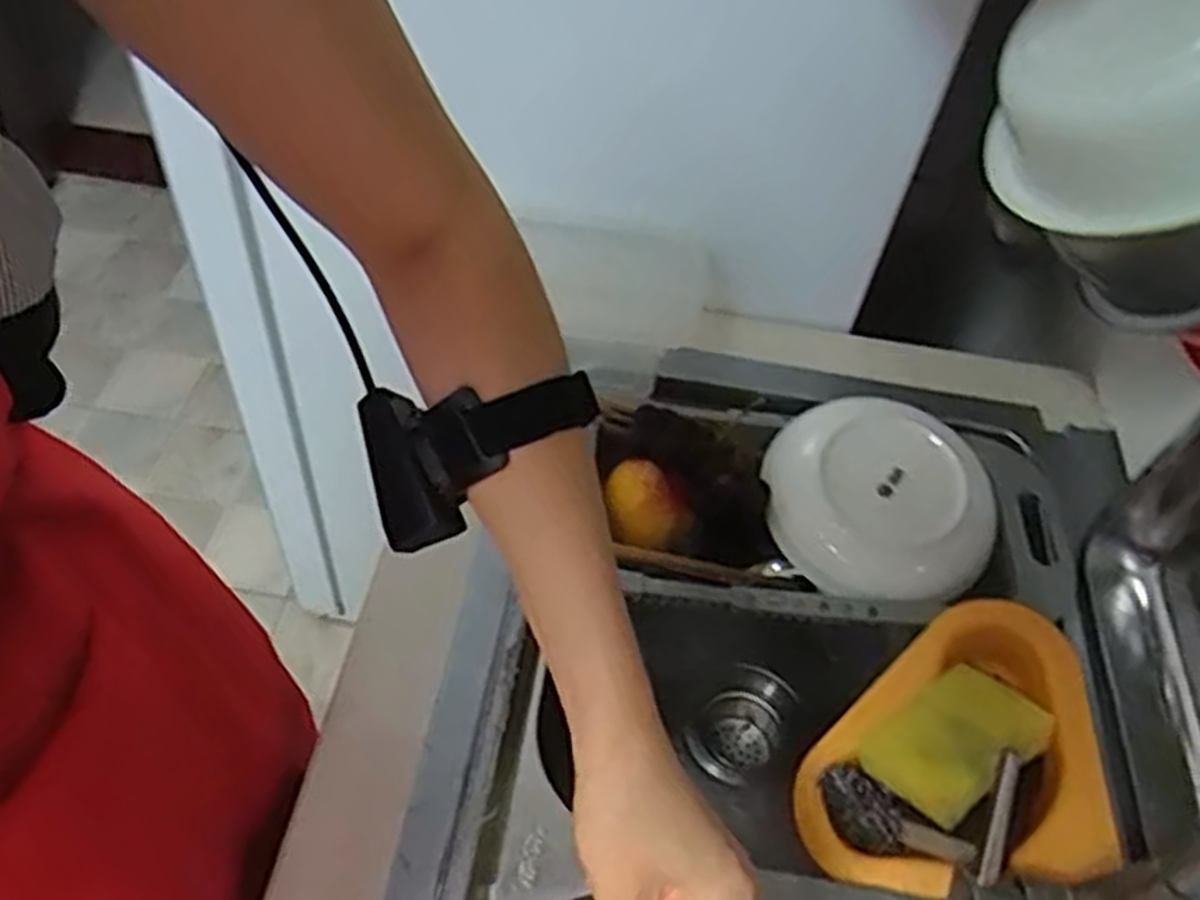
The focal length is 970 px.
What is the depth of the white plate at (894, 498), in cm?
80.7
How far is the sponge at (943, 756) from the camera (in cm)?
65.7
